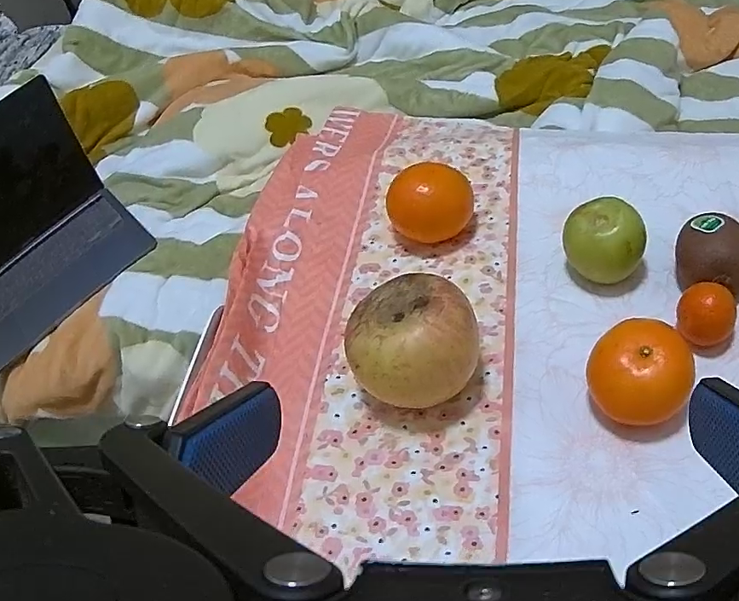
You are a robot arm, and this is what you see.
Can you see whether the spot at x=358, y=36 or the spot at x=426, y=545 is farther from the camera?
the spot at x=358, y=36
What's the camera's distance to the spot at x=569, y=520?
295 mm
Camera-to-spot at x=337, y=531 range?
316 mm
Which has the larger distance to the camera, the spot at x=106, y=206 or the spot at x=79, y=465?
the spot at x=106, y=206
